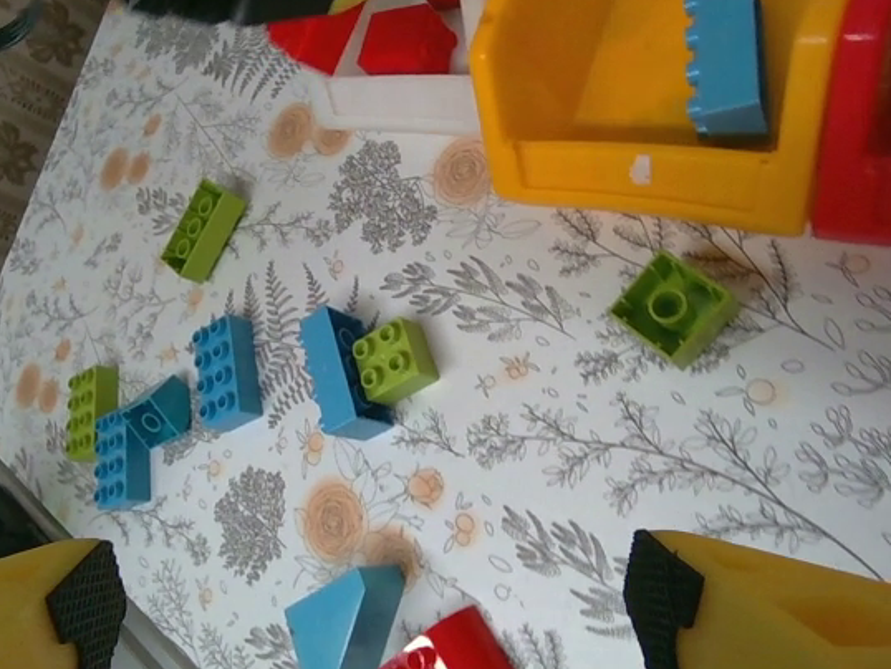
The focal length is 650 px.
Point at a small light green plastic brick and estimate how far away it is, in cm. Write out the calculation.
Position in the image: (676, 310)
Opposite edges: (639, 277), (712, 339)
Apparent size = √((712 - 639)² + (339 - 277)²) = 96 px
True size ≈ 3.4 cm
Depth = focal length · true size / apparent size = 650 · 3.4 / 96 = 23.0 cm
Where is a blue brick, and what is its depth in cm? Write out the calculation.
Position in the image: (330, 332)
Opposite edges: (319, 308), (362, 440)
Apparent size = √((362 - 319)² + (440 - 308)²) = 139 px
True size ≈ 7.0 cm
Depth = focal length · true size / apparent size = 650 · 7.0 / 139 = 32.7 cm
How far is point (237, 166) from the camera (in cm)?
45.7
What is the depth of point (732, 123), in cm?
24.0
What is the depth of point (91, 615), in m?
0.09
